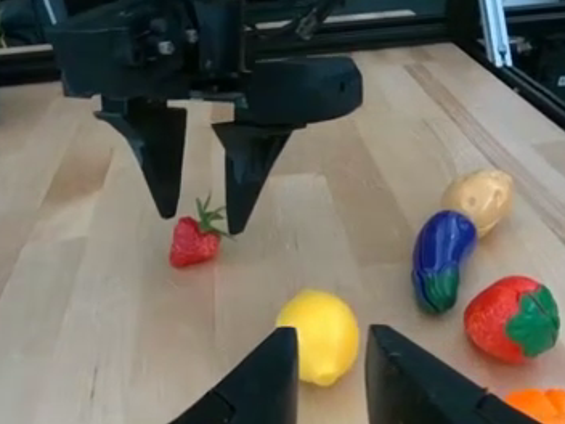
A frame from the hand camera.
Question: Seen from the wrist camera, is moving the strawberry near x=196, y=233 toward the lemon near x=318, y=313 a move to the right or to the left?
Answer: Right.

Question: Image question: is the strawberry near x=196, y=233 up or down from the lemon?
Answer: Up.

